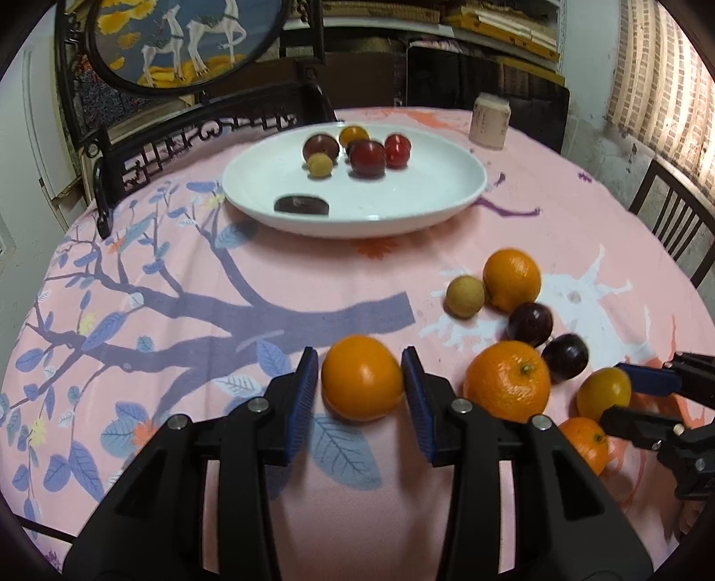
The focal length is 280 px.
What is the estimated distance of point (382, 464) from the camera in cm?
10.4

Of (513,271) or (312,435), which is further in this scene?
(513,271)

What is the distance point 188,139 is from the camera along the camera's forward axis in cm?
30.3

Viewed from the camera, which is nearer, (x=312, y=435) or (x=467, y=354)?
(x=312, y=435)

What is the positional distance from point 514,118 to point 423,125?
1553 millimetres

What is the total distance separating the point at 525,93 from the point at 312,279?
1961 millimetres

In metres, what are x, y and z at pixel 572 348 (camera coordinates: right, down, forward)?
(0.119, 0.036, 0.115)

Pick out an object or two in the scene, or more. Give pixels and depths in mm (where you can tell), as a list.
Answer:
- smooth white oval plate [447, 196]
- smooth round orange [361, 378]: 105 mm
- round worktop [312, 286]: 175 mm

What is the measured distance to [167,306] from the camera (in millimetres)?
160

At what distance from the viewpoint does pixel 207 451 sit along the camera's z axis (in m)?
0.063

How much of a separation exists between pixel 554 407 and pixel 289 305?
6.73 inches

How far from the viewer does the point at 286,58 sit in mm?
775

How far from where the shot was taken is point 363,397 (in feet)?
0.340

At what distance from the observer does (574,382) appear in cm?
12.3

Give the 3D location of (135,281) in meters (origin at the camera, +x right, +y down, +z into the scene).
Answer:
(-0.190, -0.001, 0.177)

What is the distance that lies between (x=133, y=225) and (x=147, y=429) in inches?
9.75

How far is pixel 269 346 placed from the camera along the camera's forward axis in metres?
0.144

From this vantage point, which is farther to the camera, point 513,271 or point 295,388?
point 513,271
